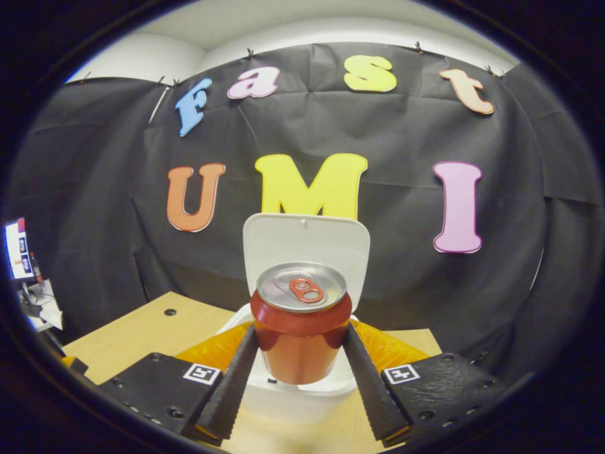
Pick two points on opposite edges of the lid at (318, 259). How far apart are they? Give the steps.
Actual size ≈ 18.9 cm
Edge pixels: (243, 247), (366, 267)
Size in the image = √((366 − 243)² + (267 − 247)²) = 125 px
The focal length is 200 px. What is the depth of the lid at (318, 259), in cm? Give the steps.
Distance from the camera = focal length × actual size ÷ size in the image = 200 × 18.9 ÷ 125 = 30.2 cm
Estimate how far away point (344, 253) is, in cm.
28.2
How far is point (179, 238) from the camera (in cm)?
72.1
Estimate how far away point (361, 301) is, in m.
0.585
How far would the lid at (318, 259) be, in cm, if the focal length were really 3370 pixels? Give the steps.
Distance from the camera = focal length × actual size ÷ size in the image = 3370 × 18.9 ÷ 125 = 509.5 cm
